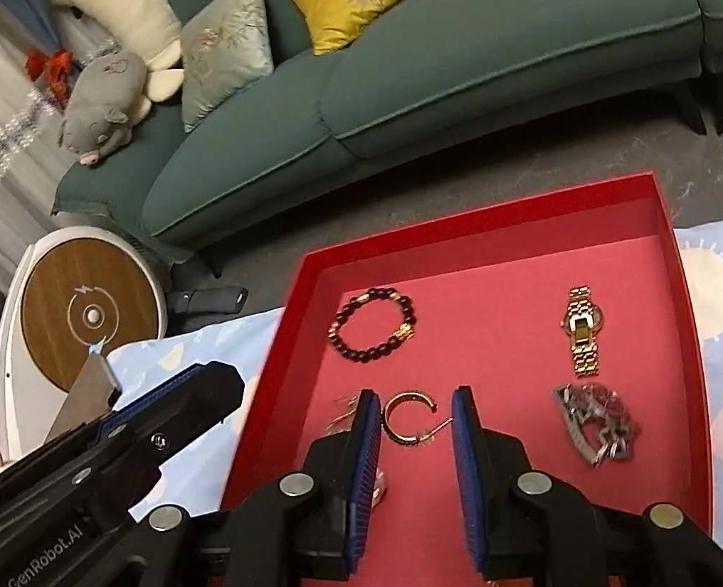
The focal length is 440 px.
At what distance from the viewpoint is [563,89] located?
2.020ft

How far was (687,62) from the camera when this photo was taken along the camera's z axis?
0.519 metres

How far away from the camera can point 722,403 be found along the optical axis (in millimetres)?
145

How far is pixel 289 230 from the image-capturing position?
1332 millimetres

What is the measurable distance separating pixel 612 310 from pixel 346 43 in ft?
3.165

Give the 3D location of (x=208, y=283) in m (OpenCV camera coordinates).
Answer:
(-0.536, -0.034, 1.464)

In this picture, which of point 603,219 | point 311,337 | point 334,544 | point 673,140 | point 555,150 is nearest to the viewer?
point 334,544

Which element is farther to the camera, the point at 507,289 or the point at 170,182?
the point at 170,182

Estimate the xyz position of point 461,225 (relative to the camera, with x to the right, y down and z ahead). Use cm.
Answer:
(5.9, -4.1, 25.5)

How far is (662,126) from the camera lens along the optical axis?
2.358ft

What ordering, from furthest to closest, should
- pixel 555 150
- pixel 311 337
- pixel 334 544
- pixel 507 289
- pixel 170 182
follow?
pixel 170 182, pixel 555 150, pixel 311 337, pixel 507 289, pixel 334 544

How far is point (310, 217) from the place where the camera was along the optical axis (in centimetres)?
130.1

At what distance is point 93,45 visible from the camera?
148.2 centimetres

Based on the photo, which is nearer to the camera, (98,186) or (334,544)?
(334,544)

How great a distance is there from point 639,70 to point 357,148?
543 mm

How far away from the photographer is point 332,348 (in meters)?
0.319

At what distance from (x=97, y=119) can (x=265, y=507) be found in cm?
135.2

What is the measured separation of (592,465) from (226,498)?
198mm

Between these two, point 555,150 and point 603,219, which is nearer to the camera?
point 603,219

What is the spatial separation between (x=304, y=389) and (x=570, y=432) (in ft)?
0.589

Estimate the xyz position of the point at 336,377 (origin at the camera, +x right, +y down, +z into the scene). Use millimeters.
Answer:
(-18, 58, 301)

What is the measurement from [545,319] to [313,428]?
165 mm

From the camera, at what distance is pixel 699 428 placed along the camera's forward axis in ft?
0.405
